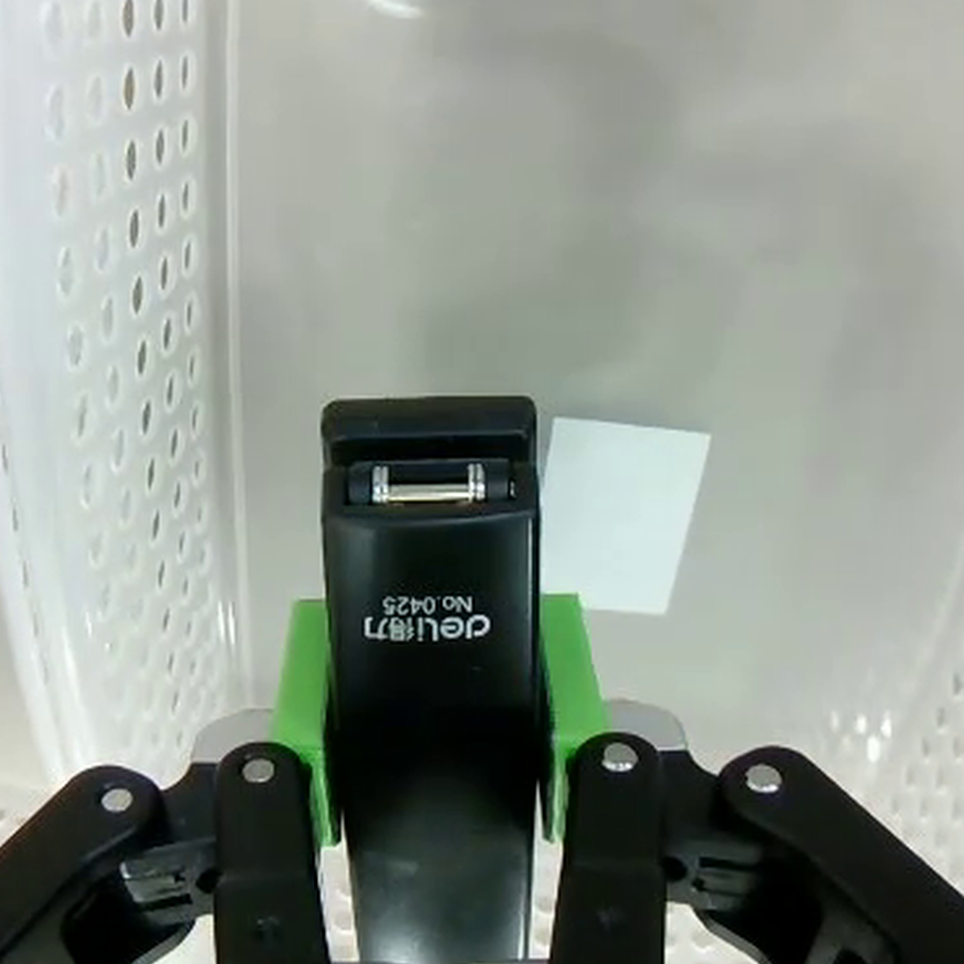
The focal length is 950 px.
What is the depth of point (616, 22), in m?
0.17
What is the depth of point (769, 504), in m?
0.21
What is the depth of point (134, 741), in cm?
17.7
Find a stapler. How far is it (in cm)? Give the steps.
Position in the image: (431, 723)
Edges: (330, 684), (544, 679)
Size in pixels = √((544 − 330)² + (684 − 679)²) = 214 px
True size ≈ 2.7 cm
Distance = focal length × true size ÷ size in pixels = 950 × 2.7 ÷ 214 = 12.0 cm
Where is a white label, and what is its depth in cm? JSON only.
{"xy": [626, 511], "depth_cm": 21.0}
